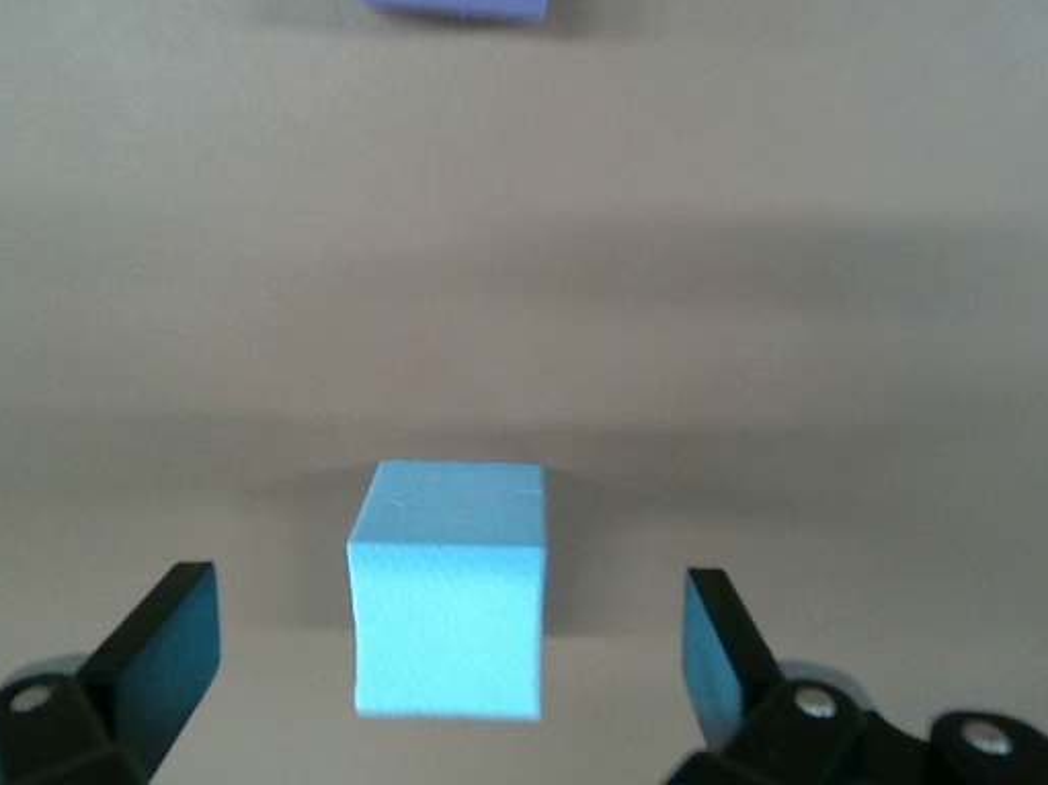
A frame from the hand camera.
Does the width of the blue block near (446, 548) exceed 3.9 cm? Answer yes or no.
yes
